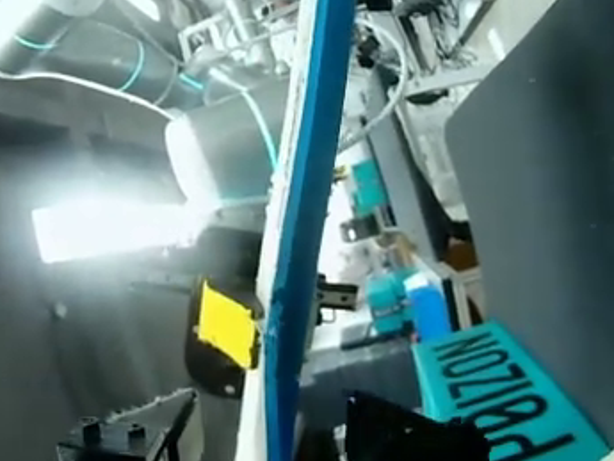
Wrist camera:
[request] How far does the surface at <45, 301> sit from the surface at <22, 280>?
[reply] 0.25 meters
[request] Given the surface at <45, 301> and the surface at <13, 419>, return the one farther from the camera.
[reply] The surface at <45, 301>
[request] The surface at <385, 321> to the surface at <161, 362>, how far?
[reply] 2.45 meters
